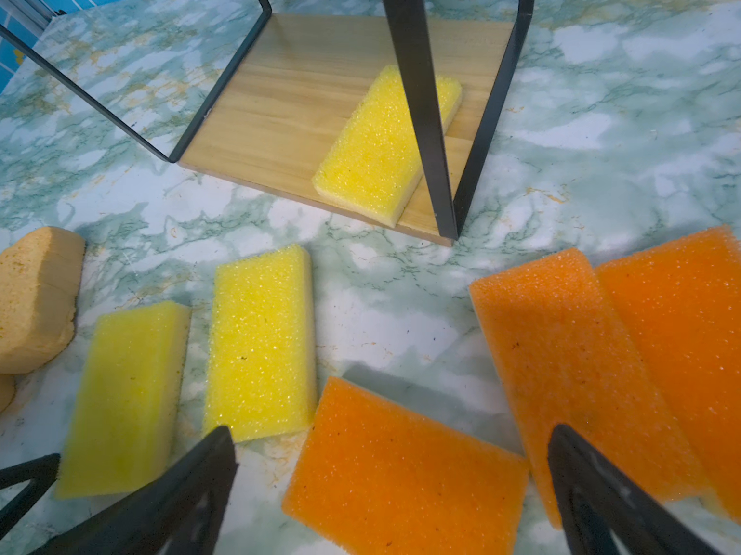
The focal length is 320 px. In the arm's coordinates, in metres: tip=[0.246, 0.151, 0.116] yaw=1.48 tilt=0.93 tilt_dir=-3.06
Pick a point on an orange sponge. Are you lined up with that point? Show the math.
Orange sponge: at (402, 467)
Spot straight below the gripper: (426, 432)
Error right in the picture ~ -0.014 m
Error up in the picture ~ -0.015 m
Picture right, in the arm's axes = (cos(yaw), sin(yaw)) = (cos(1.48), sin(1.48)) = (0.091, 0.996)
Picture up, in the arm's axes = (-sin(yaw), cos(yaw)) = (-0.996, 0.091)
Move = error right * picture right + error up * picture up = -0.014 * (0.091, 0.996) + (-0.015) * (-0.996, 0.091) = (0.014, -0.015) m
New position = tip + move = (0.246, 0.151) + (0.014, -0.015) = (0.260, 0.136) m
Length of the move = sqrt(0.014**2 + (-0.015)**2) = 0.021 m
Lined up (within 0.02 m)? 0.021 >= 0.02, so no
